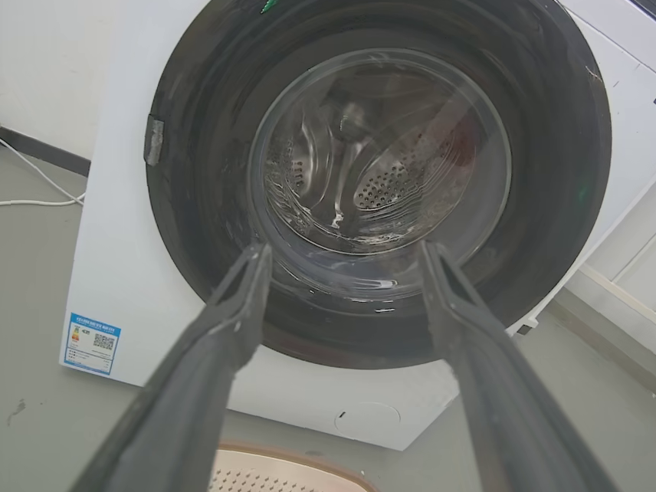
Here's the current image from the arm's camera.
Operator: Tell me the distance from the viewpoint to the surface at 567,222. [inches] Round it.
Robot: 16 in.
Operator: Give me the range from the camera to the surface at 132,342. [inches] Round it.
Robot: 22 in.
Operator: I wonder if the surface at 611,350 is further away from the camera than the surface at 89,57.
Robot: Yes.
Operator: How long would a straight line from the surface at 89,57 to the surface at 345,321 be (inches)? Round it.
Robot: 35 in.
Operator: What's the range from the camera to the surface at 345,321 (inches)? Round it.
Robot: 20 in.
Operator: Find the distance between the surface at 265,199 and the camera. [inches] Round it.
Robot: 19 in.
